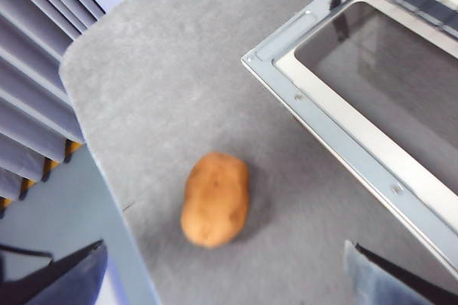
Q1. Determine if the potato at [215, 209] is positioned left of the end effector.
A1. Yes.

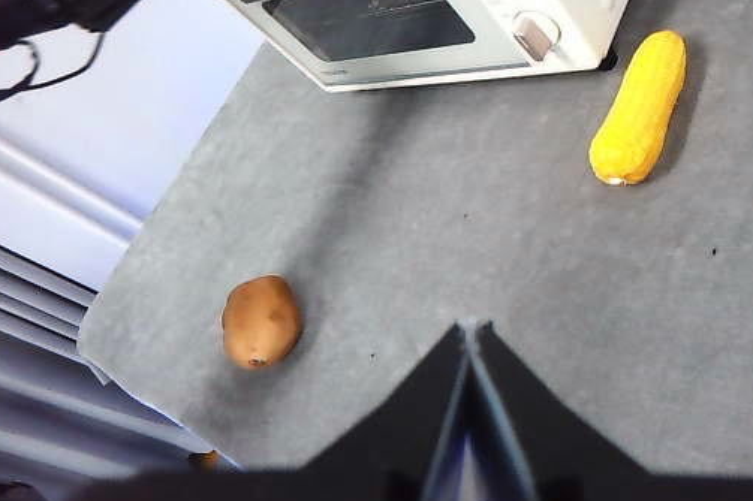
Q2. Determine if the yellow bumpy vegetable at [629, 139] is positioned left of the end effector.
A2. No.

